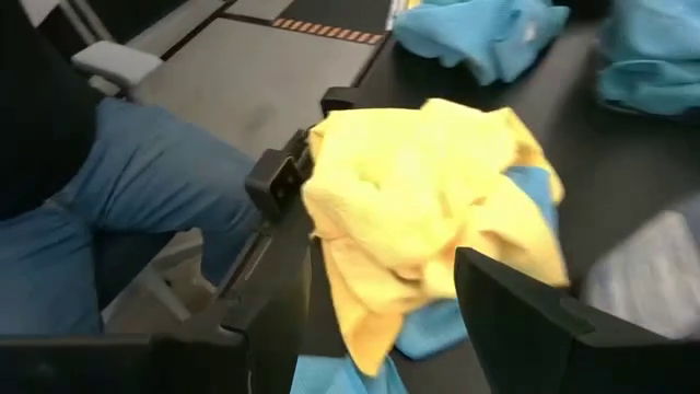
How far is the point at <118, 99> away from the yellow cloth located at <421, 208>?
0.852 metres

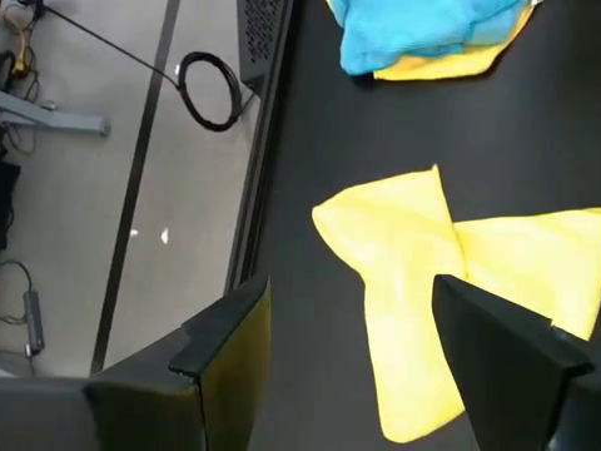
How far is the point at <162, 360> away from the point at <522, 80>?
0.446 metres

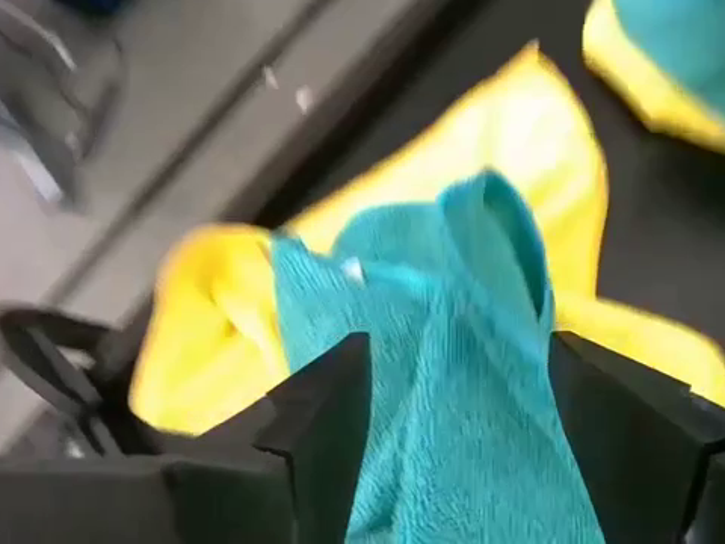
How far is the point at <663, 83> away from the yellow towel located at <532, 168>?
0.072 metres

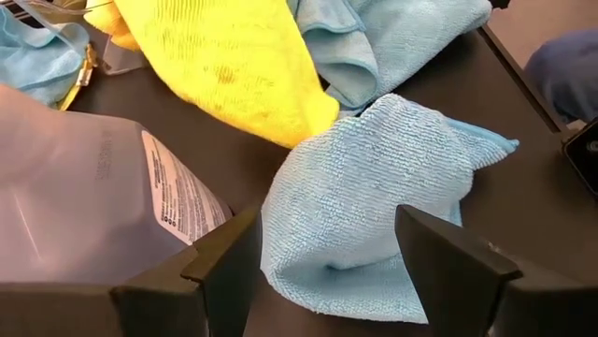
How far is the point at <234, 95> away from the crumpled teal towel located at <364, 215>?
0.109 metres

